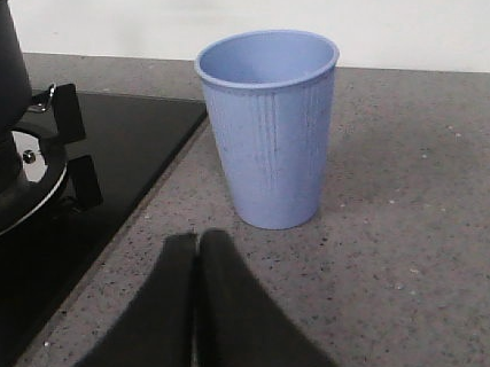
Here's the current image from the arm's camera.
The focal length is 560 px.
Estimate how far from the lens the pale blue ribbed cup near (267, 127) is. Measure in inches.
11.7in from the camera.
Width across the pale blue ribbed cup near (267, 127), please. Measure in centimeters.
I'd estimate 6.8cm.
